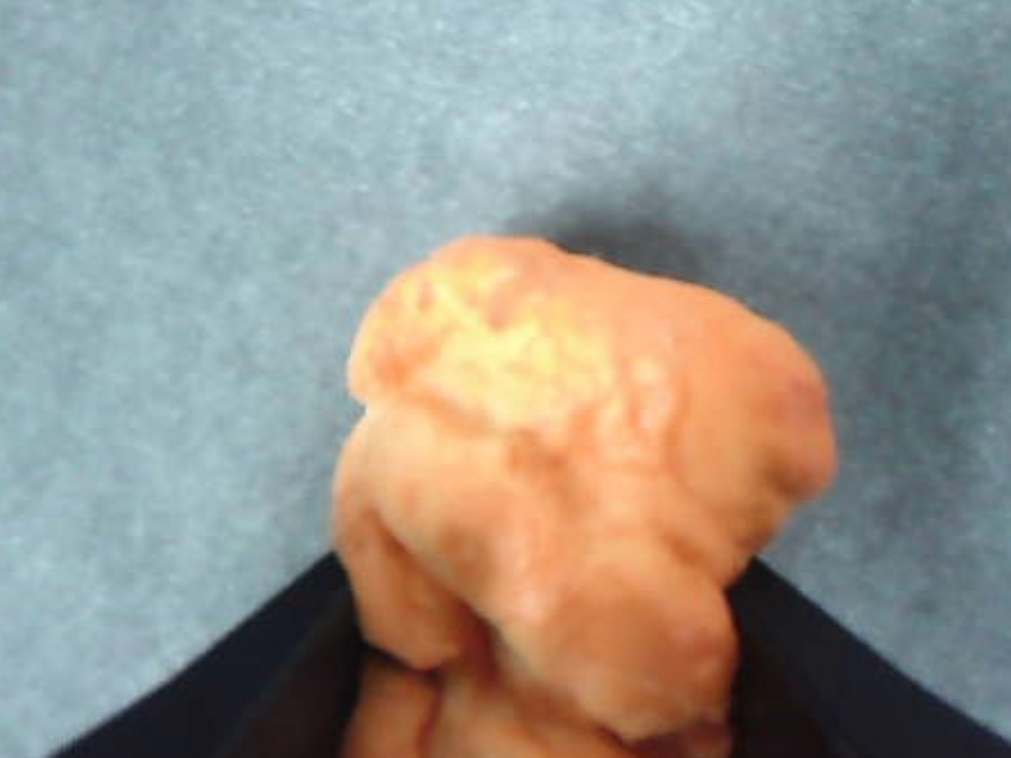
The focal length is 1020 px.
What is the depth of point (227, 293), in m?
0.144
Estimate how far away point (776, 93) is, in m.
0.139
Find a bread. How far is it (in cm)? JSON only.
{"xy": [584, 455], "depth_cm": 9.2}
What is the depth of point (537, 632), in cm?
8.6
